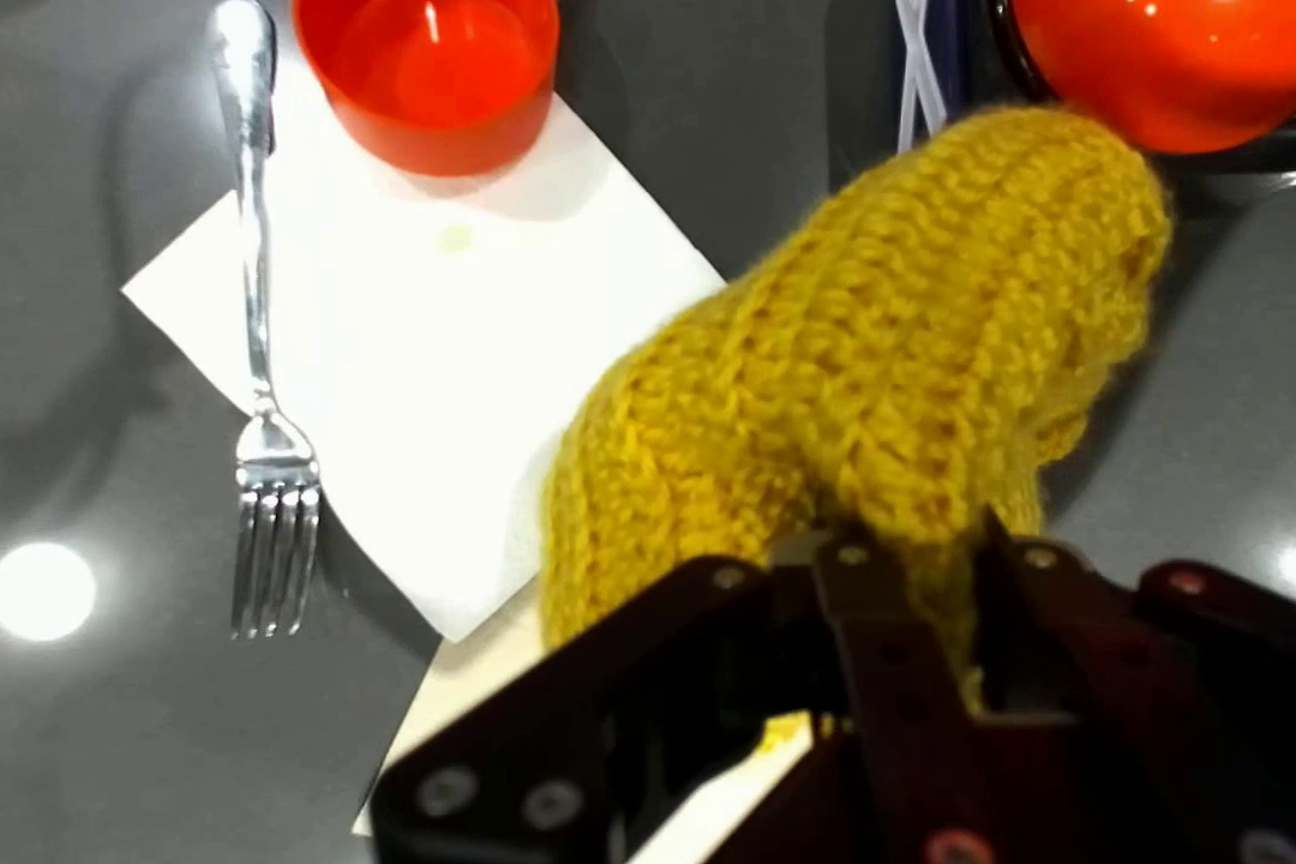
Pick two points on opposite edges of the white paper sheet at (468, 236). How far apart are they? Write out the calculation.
Real span ≈ 14.2 cm
Edge pixels: (281, 410), (587, 128)
Apparent span = sqrt((587 - 281)^2 + (410 - 128)^2) = 416 px
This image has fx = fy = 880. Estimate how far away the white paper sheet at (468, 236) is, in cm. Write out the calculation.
Distance from the camera = focal length * real span / apparent span = 880 * 14.2 / 416 = 30.0 cm
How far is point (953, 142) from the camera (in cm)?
16.9
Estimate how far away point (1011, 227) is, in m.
0.158
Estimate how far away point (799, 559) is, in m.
0.136
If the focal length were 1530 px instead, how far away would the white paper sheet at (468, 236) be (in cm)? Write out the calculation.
Distance from the camera = focal length * real span / apparent span = 1530 * 14.2 / 416 = 52.2 cm
